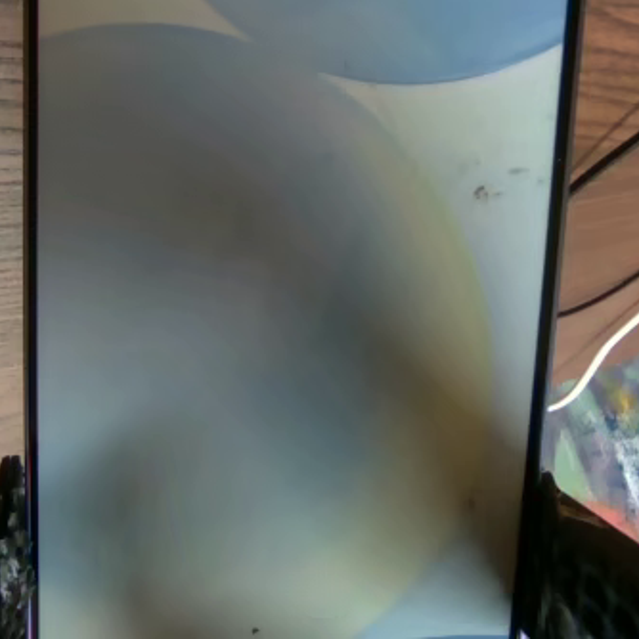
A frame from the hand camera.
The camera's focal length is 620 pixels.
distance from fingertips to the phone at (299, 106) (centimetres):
6.0
